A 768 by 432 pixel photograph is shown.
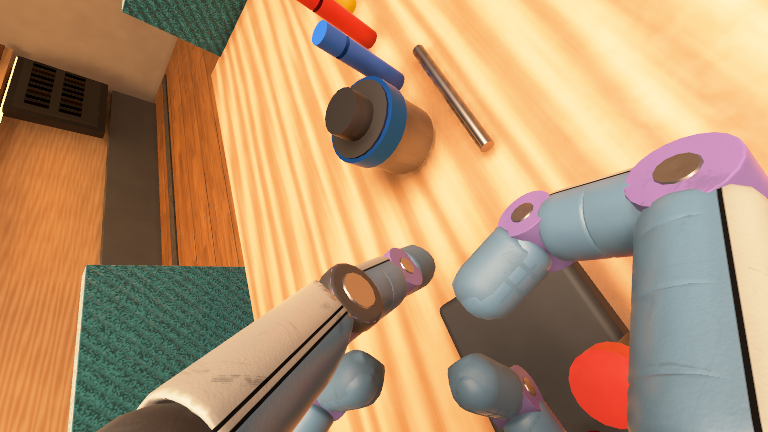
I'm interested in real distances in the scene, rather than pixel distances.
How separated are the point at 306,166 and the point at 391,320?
322 mm

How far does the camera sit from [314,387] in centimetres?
7.1

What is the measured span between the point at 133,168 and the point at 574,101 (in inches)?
211.22

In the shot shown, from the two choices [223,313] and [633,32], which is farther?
[223,313]

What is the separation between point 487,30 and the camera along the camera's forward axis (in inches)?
14.60

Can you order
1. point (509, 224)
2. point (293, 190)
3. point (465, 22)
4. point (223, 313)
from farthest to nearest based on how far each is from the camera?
point (223, 313), point (293, 190), point (465, 22), point (509, 224)

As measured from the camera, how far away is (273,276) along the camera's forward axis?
2.041 feet

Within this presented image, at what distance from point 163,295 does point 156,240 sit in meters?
3.967

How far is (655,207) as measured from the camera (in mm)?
68

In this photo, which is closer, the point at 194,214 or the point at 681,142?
the point at 681,142

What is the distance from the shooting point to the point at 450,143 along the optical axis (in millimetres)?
386

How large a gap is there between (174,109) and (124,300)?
464.6 cm

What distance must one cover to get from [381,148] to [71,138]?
554.5 centimetres

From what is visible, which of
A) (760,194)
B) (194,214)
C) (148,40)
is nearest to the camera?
(760,194)

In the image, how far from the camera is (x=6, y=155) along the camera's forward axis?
11.666 feet

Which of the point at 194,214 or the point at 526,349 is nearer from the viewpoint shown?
the point at 526,349

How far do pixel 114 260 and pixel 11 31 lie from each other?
3324 mm

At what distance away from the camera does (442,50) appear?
412mm

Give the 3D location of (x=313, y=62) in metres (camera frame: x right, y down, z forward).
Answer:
(-0.134, -0.292, 0.621)

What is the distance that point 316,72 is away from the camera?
0.609m

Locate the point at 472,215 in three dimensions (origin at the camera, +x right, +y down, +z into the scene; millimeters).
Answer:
(96, -1, 354)

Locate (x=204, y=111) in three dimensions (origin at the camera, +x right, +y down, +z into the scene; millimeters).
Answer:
(-1920, -1118, 3492)

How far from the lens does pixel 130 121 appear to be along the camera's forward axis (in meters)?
4.736
